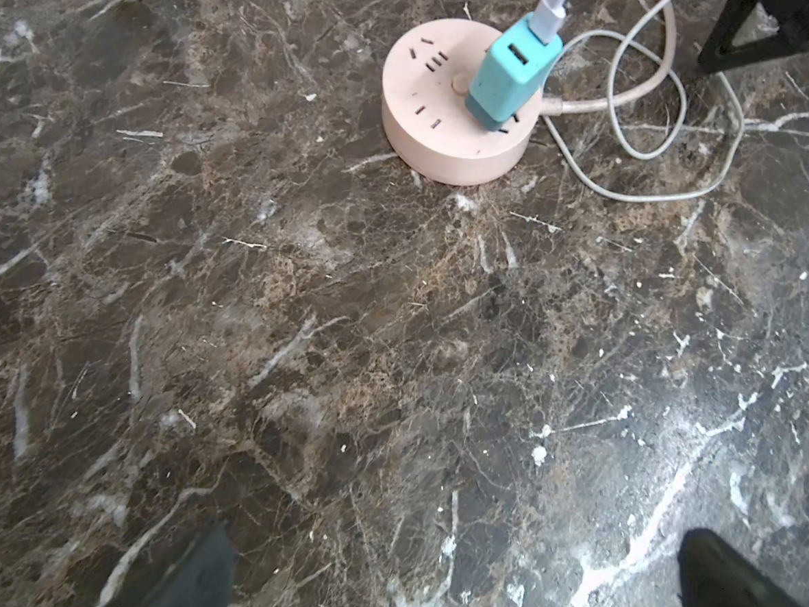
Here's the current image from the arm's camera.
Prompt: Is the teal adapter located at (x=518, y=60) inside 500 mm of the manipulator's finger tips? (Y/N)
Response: Y

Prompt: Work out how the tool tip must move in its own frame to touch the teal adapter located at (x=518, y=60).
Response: 34 mm to the right / 79 mm up / 195 mm forward

